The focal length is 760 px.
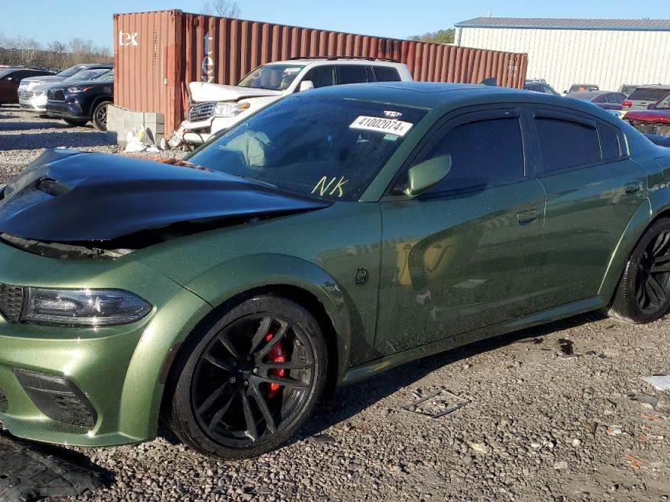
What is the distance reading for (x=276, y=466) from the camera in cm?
329

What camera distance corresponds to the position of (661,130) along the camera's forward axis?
48.8 ft

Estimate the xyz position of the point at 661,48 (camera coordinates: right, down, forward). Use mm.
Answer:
(20088, -12498, 48503)

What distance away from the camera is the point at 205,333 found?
3017mm

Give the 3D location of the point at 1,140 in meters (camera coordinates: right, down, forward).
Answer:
(-6.84, -2.28, 15.43)

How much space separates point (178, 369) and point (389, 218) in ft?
4.09

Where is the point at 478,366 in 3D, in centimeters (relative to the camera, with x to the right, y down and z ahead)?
(85, 69, 456)

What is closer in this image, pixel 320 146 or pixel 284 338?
pixel 284 338

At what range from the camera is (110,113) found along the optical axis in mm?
17246

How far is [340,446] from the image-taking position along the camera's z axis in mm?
3482

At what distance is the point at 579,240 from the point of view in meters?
4.63

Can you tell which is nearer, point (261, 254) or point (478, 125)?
point (261, 254)

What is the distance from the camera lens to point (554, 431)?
381 centimetres

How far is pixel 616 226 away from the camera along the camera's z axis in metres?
4.88

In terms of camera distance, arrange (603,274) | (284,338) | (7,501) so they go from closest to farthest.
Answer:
(7,501) < (284,338) < (603,274)

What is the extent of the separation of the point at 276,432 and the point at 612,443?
65.5 inches

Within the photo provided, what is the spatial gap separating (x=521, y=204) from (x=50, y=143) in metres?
13.2

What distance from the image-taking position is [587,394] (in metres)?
4.29

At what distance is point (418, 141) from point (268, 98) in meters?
8.82

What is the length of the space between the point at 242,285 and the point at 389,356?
3.39 feet

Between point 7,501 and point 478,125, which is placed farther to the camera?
point 478,125

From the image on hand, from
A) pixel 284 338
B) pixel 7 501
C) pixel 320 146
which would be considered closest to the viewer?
pixel 7 501

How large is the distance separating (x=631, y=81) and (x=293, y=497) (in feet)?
168
